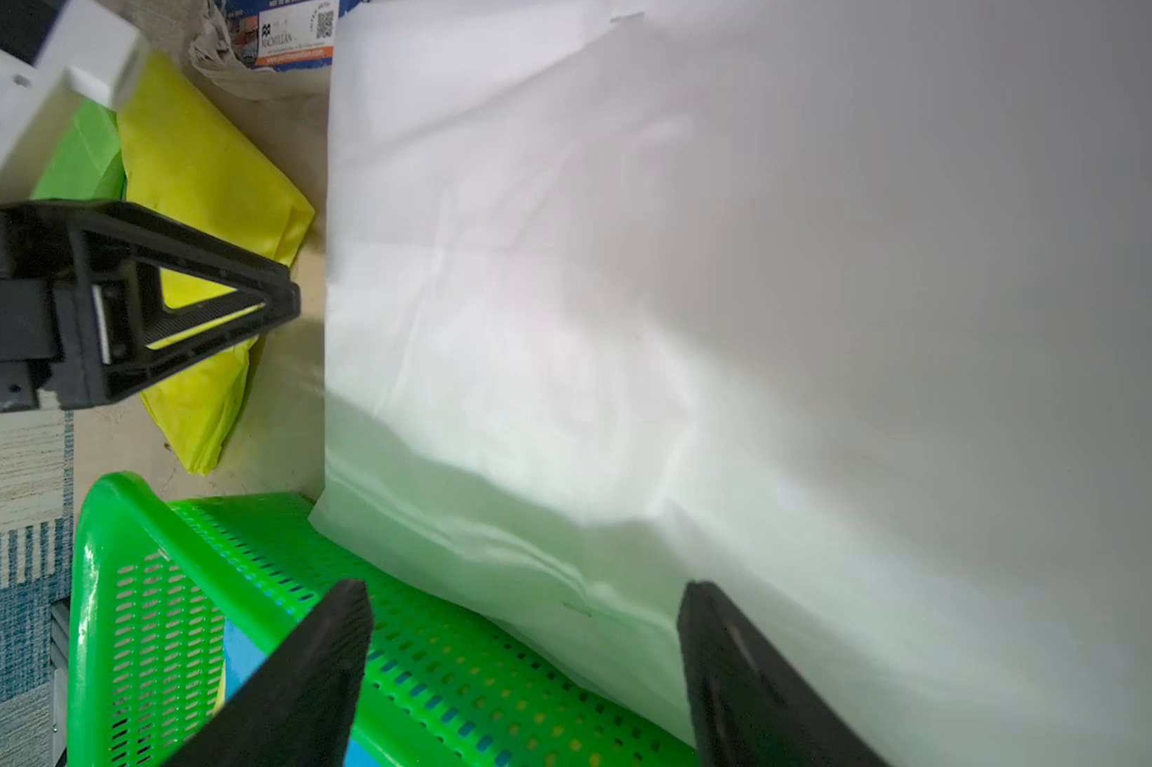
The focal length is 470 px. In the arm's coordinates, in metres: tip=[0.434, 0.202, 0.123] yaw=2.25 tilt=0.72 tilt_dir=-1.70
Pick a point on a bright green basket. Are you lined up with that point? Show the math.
Bright green basket: at (464, 699)
Where the gripper would land if it went straight down: (666, 491)
Error right in the picture ~ -0.060 m
Error up in the picture ~ -0.066 m
Picture right, in the arm's axes = (cos(yaw), sin(yaw)) = (cos(2.25), sin(2.25)) = (-0.628, 0.778)
Picture up, in the arm's axes = (-sin(yaw), cos(yaw)) = (-0.778, -0.628)
Move = error right * picture right + error up * picture up = -0.060 * (-0.628, 0.778) + (-0.066) * (-0.778, -0.628) = (0.089, -0.005) m
New position = tip + move = (0.434, 0.202) + (0.089, -0.005) = (0.523, 0.197) m
Distance to move = sqrt(0.089**2 + (-0.005)**2) = 0.089 m
Lined up (within 0.02 m)? 0.089 >= 0.02, so no
